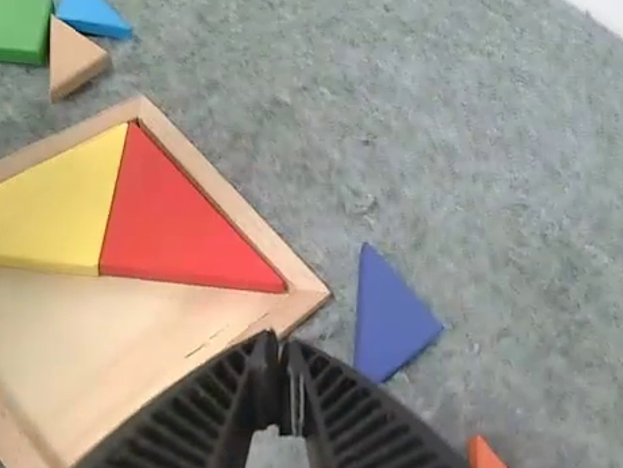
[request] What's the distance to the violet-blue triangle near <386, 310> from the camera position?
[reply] 23.9 centimeters
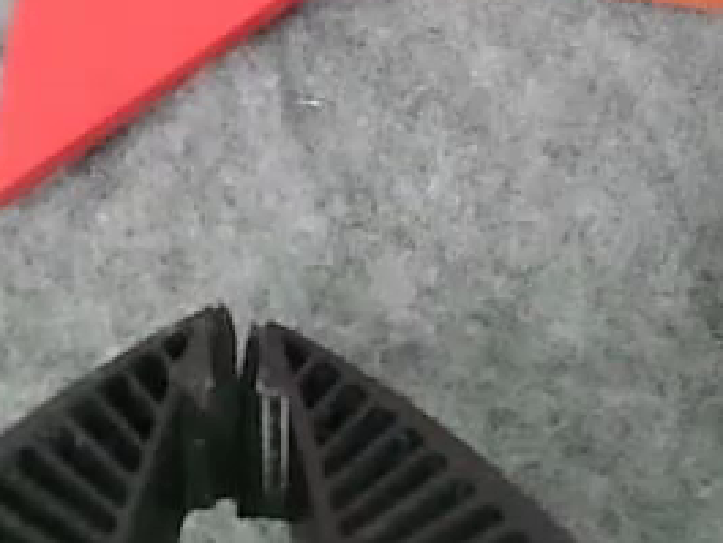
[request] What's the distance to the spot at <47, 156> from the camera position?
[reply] 13.7 centimeters
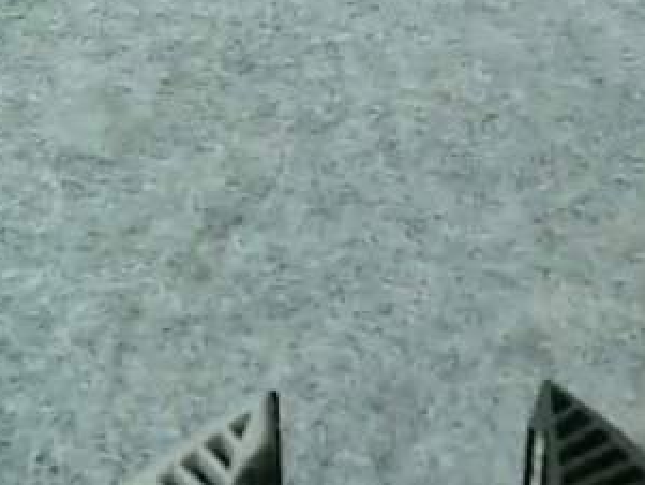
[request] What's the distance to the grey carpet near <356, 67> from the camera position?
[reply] 26.9 centimeters
